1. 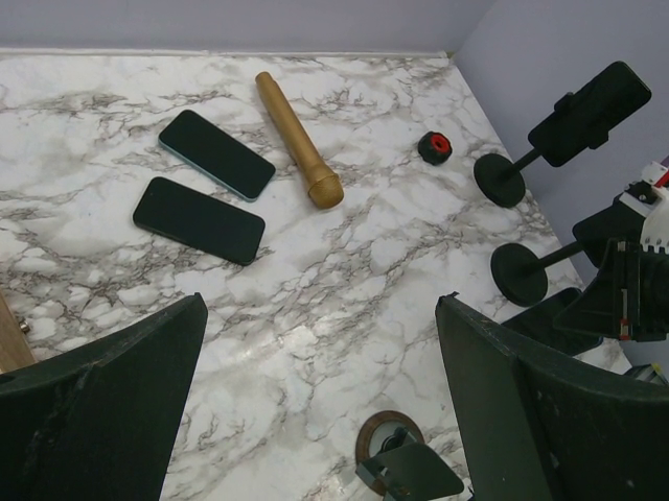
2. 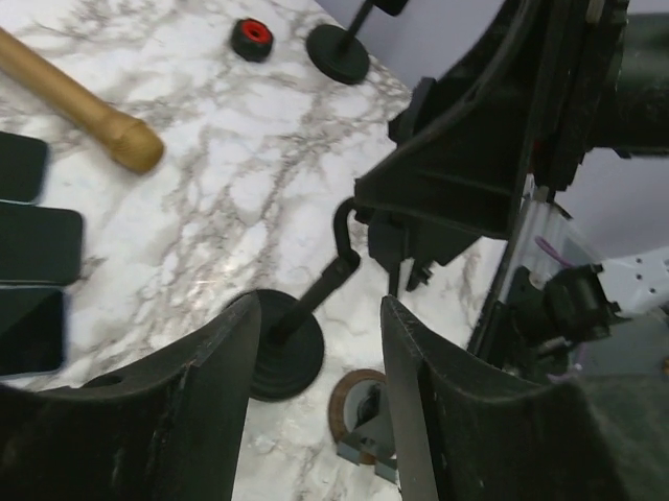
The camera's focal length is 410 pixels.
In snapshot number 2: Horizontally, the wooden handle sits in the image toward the left.
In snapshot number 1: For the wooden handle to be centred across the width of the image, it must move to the right.
